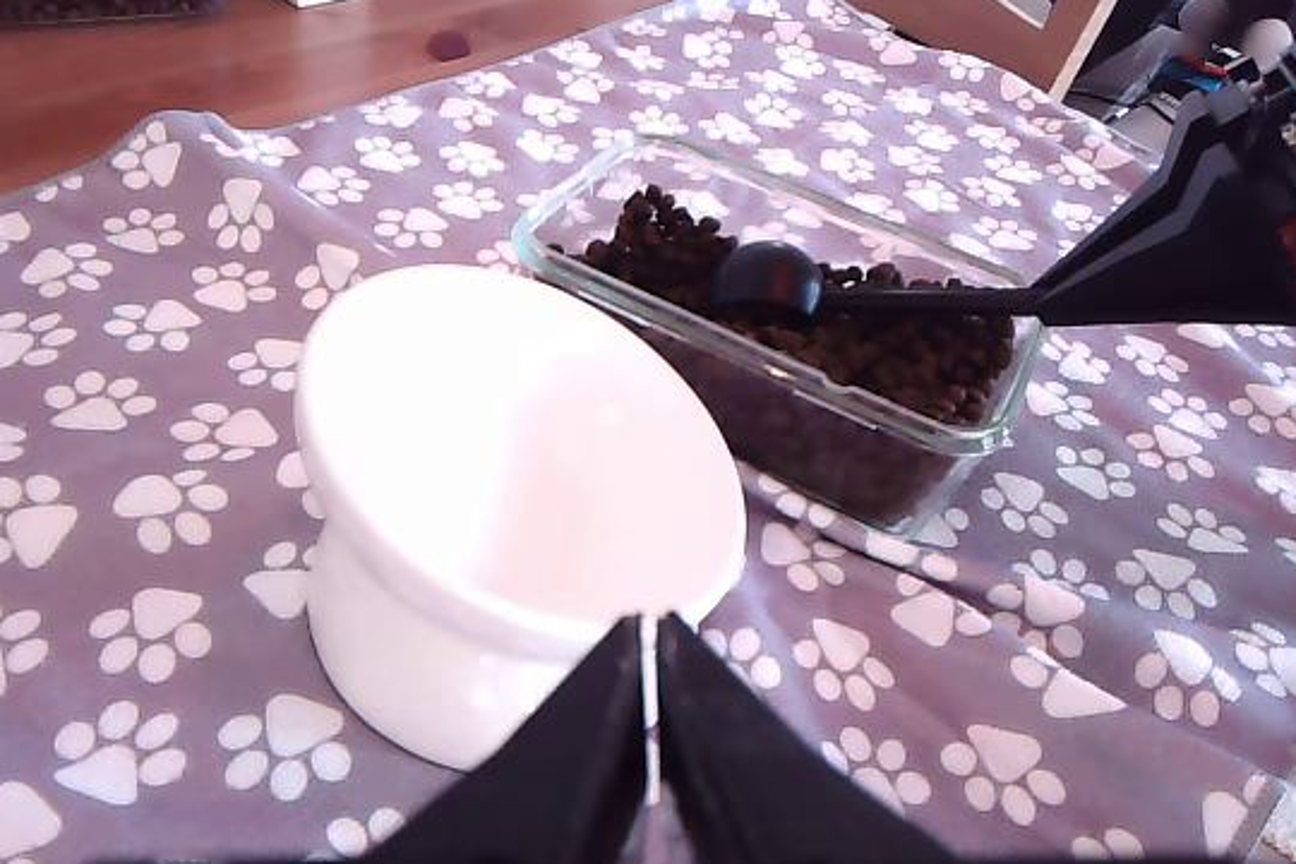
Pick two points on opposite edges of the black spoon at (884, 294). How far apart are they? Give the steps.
Actual span ≈ 10.6 cm
Edges: (721, 270), (1010, 314)
Span in the image = √((1010 - 721)² + (314 - 270)²) = 292 px
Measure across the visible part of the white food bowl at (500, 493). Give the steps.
Actual span ≈ 13.0 cm
Edges: (306, 594), (666, 365)
Span in the image = √((666 - 306)² + (594 - 365)²) = 427 px
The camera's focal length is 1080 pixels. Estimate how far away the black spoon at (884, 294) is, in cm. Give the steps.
Distance from the camera = focal length · actual span / span in the image = 1080 · 10.6 / 292 = 39.2 cm
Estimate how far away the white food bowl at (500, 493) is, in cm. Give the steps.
Distance from the camera = focal length · actual span / span in the image = 1080 · 13.0 / 427 = 32.9 cm
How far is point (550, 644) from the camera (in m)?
0.254
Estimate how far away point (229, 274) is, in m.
0.440
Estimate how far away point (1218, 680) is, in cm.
35.4
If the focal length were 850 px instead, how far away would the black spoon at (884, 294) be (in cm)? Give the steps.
Distance from the camera = focal length · actual span / span in the image = 850 · 10.6 / 292 = 30.9 cm
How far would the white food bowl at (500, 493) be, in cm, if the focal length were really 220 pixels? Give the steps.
Distance from the camera = focal length · actual span / span in the image = 220 · 13.0 / 427 = 6.7 cm
